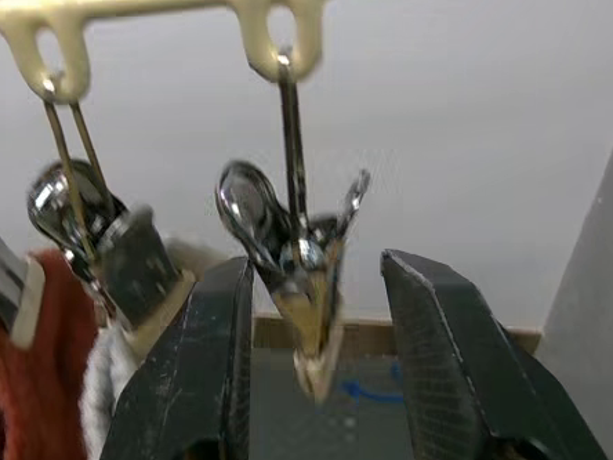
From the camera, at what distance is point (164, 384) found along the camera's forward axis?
0.07 metres

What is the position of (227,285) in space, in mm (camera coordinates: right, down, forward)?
(-13, 9, 88)

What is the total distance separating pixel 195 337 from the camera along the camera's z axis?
75 millimetres

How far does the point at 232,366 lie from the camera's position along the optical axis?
7.0 cm

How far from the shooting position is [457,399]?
0.07 meters

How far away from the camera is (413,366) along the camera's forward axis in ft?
0.29

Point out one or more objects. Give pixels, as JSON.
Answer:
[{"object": "bare end clip", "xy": [298, 257]}]

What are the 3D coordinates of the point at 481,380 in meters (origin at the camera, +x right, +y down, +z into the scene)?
(0.022, 0.019, 0.069)

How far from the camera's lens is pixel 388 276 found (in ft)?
0.35

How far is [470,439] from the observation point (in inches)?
2.62

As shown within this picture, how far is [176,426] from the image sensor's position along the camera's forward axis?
0.06 metres
